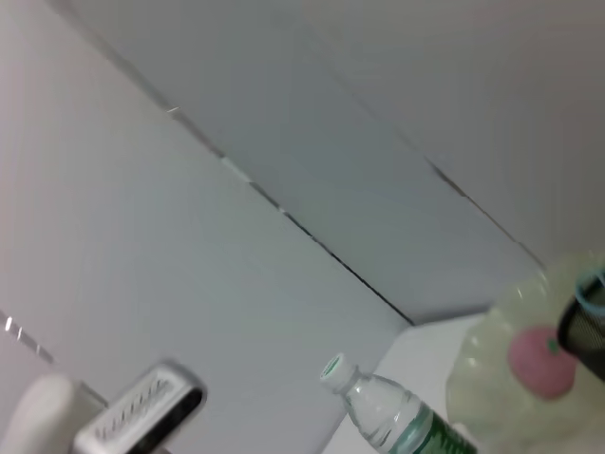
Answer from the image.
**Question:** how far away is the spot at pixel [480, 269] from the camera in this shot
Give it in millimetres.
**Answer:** 712mm

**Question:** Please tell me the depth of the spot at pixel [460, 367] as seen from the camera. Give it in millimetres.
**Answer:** 595mm

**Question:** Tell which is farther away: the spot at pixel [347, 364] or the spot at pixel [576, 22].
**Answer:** The spot at pixel [347, 364]

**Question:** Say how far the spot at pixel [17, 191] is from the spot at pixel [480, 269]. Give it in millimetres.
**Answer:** 670mm

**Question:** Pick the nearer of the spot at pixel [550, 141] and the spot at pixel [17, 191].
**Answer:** The spot at pixel [550, 141]

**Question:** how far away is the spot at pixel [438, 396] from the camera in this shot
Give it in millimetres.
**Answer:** 710mm

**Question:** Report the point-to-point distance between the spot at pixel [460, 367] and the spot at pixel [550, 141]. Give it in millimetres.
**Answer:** 247mm

